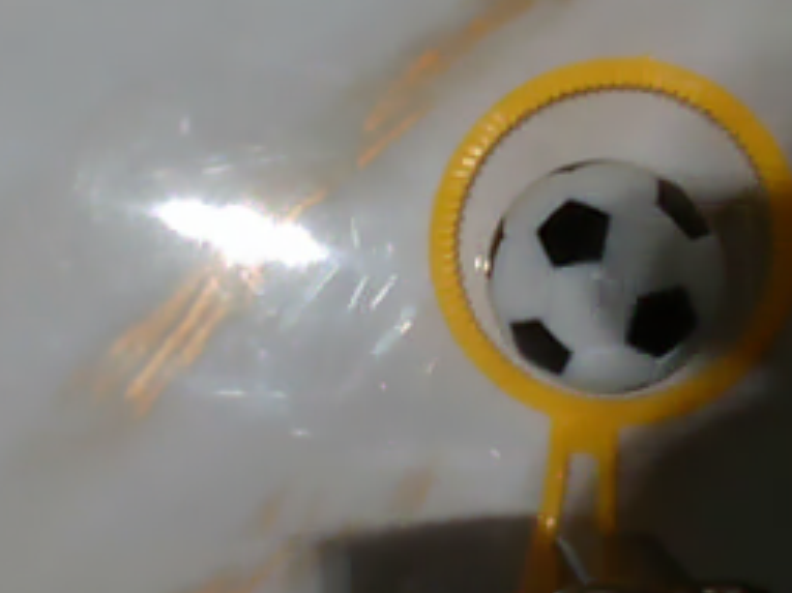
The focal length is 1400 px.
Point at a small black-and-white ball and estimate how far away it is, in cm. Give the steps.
Pixel: (604, 246)
Opposite edges: (500, 224), (703, 325)
Span in pixels = √((703 - 500)² + (325 - 224)²) = 227 px
Physical span ≈ 3.2 cm
Depth = focal length × physical span / span in pixels = 1400 × 3.2 / 227 = 19.7 cm
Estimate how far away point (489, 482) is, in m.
0.23
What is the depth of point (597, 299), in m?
0.20
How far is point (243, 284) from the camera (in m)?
0.23
